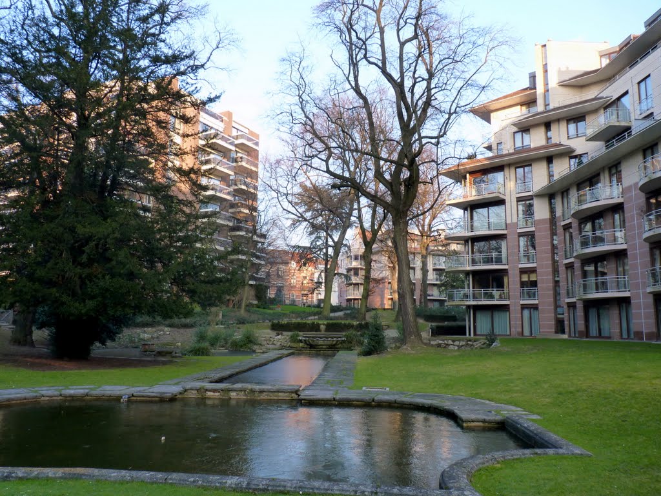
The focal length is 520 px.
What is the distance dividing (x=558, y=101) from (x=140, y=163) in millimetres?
32348

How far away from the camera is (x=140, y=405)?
10.6 meters

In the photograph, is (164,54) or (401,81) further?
(401,81)

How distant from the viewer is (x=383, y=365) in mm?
18375

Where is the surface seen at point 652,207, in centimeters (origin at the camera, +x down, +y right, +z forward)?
(-209, 1667, 2677)

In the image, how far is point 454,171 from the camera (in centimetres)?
3650

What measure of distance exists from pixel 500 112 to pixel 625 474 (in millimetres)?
41826

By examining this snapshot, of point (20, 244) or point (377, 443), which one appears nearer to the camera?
point (377, 443)

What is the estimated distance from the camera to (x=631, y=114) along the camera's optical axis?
97.5 feet

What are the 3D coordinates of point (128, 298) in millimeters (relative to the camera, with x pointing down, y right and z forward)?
(1535, -6188, 15852)

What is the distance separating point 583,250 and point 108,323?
1050 inches

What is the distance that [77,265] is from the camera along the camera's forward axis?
1636 centimetres

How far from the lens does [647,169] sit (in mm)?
26000

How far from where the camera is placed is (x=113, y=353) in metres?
23.7

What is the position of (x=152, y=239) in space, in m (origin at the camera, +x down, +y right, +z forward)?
(-0.27, -5.86, 17.03)

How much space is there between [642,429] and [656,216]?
22.1 m

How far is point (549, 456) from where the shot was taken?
20.3 ft

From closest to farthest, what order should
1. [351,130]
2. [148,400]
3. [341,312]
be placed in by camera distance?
[148,400], [351,130], [341,312]

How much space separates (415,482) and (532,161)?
120 ft

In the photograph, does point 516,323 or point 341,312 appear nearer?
point 516,323

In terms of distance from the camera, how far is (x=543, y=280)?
3706cm

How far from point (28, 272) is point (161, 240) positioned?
4.00 metres

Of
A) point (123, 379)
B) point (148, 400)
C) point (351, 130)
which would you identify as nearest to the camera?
point (148, 400)
